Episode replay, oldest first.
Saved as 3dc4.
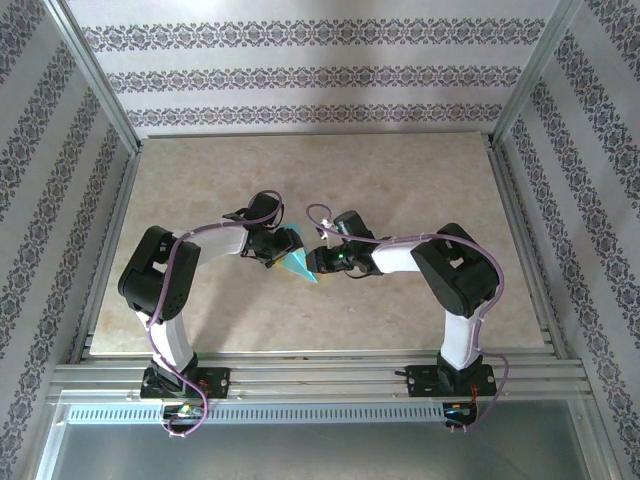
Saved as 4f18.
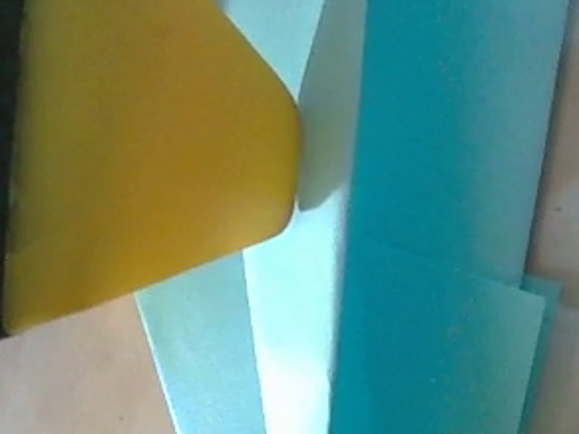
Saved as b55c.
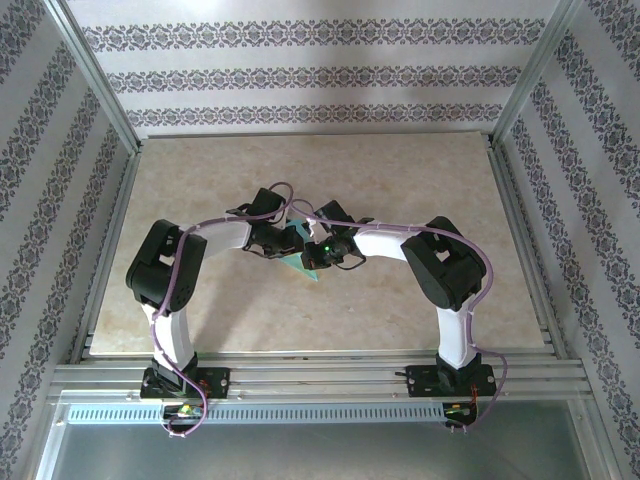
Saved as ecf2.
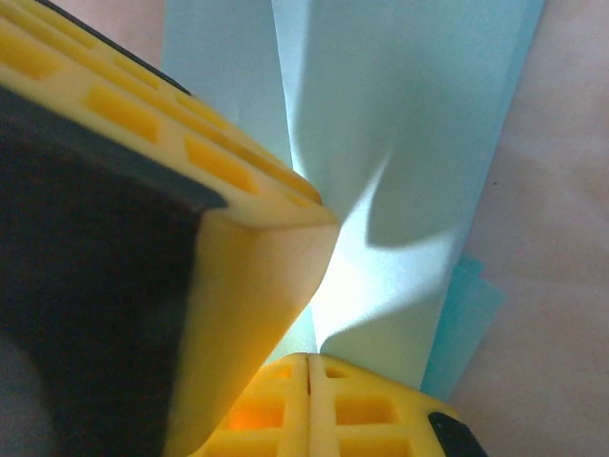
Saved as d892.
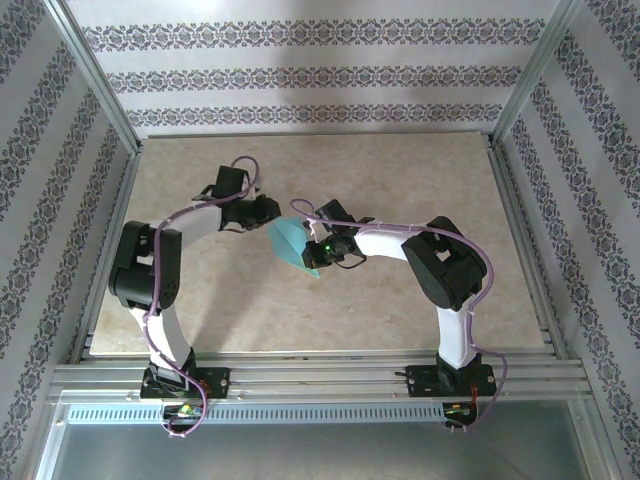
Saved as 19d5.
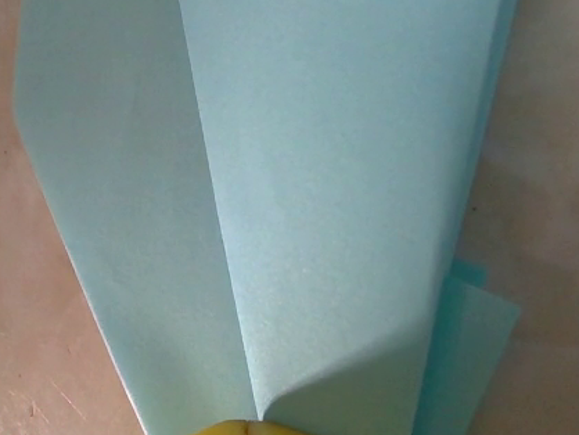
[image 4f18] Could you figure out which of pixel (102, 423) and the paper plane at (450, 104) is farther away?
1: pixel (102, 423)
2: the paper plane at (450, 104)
1
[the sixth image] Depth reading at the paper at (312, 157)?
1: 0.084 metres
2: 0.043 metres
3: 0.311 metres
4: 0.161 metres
1
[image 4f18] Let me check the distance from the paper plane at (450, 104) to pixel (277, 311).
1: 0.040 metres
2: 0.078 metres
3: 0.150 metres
1
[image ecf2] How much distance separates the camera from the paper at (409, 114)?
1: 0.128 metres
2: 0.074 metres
2
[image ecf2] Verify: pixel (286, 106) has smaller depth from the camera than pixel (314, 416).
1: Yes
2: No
2
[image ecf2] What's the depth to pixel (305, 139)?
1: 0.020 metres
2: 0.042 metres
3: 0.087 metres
3
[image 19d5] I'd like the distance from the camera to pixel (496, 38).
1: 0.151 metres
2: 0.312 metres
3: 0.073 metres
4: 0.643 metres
3
